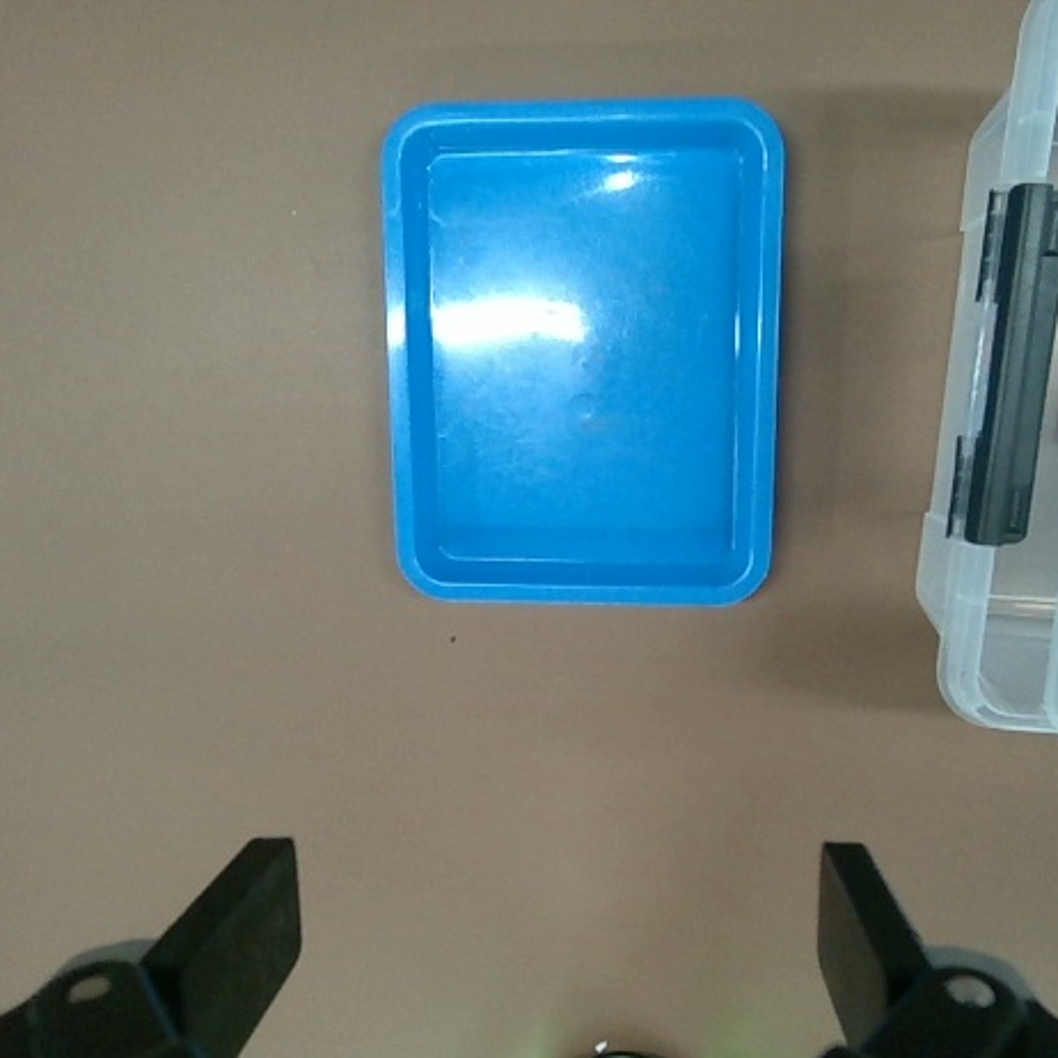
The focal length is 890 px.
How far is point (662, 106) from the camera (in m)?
0.555
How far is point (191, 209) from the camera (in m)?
0.619
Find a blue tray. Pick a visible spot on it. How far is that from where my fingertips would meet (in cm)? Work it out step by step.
Where the fingertips would meet: pixel (558, 895), depth ≈ 16.4 cm
Blue tray: pixel (585, 250), depth ≈ 60.6 cm
Ahead = object depth − fingertip depth = 60.6 − 16.4 = 44.2 cm
Right of the fingertips ≈ -0.9 cm
Down from the fingertips ≈ -27.3 cm
Distance = √(ahead² + right² + down²) = √(44.2² + (-0.9)² + (-27.3)²) = 52.0 cm
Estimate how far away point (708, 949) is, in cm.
70.0
